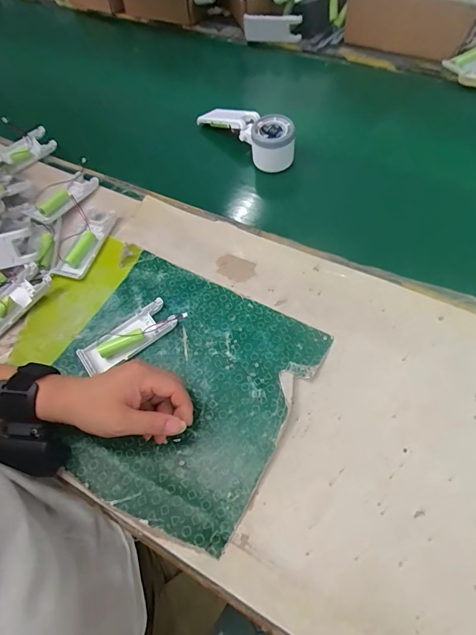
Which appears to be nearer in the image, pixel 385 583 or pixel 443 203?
pixel 385 583

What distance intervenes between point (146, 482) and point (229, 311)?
0.630ft

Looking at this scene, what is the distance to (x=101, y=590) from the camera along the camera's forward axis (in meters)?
0.354

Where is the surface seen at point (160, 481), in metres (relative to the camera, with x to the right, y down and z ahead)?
(-0.070, 0.148, 0.355)

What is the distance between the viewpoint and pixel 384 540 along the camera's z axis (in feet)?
1.042

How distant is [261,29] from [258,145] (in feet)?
1.170

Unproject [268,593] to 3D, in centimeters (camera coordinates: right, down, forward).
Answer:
(2.4, 21.4, 30.4)

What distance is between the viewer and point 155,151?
1.502m

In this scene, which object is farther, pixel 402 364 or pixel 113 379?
pixel 402 364

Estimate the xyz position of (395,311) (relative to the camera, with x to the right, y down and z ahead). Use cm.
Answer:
(16.9, -0.7, 41.8)

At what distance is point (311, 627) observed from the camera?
29.1 cm

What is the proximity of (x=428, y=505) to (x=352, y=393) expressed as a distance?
0.109 metres

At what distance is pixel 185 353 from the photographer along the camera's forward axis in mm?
420

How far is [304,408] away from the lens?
375 millimetres

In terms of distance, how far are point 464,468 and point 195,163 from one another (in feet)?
4.549

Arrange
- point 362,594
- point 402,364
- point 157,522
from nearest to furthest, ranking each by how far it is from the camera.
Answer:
point 362,594
point 157,522
point 402,364

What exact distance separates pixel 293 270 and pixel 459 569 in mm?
312

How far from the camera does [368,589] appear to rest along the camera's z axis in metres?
0.302

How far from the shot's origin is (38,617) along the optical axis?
0.224 m

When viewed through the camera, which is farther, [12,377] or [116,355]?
[116,355]

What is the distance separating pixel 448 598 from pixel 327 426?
0.151 m

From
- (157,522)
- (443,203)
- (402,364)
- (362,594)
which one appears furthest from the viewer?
(443,203)

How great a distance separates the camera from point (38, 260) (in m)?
0.481
